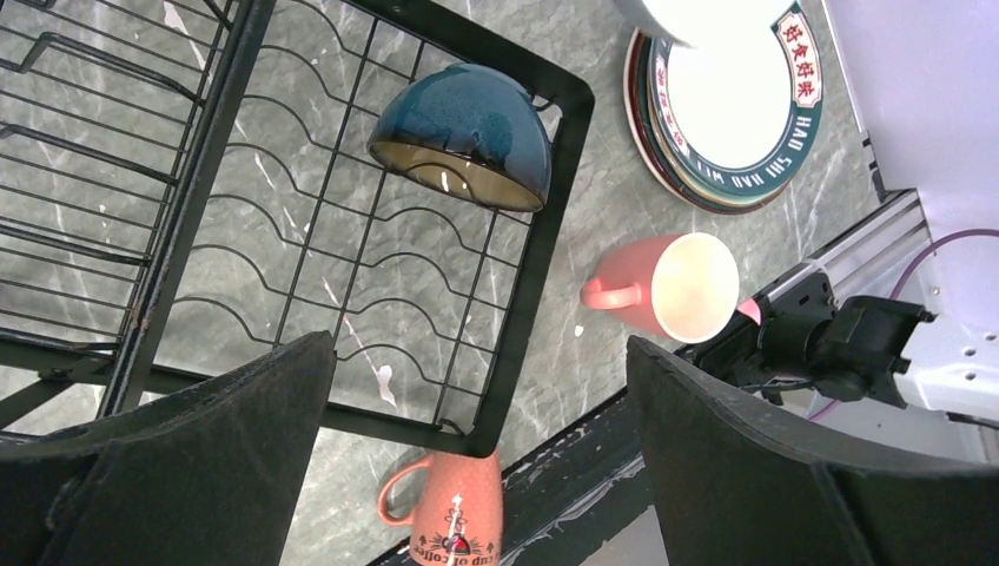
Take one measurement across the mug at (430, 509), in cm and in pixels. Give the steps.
Real size ≈ 10.0 cm
Edge pixels: (378, 509), (502, 509)
Apparent size = 502 - 378 = 124 px
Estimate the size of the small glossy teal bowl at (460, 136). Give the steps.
Real size ≈ 10.3 cm
Edge pixels: (389, 104), (551, 158)
Apparent size = √((551 - 389)² + (158 - 104)²) = 171 px
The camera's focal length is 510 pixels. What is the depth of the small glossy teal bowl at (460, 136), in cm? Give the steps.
Depth = focal length × real size / apparent size = 510 × 10.3 / 171 = 30.7 cm
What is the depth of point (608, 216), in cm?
46.8
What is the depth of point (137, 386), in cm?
13.6
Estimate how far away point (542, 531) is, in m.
0.455
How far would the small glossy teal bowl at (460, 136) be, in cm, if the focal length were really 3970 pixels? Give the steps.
Depth = focal length × real size / apparent size = 3970 × 10.3 / 171 = 239.1 cm
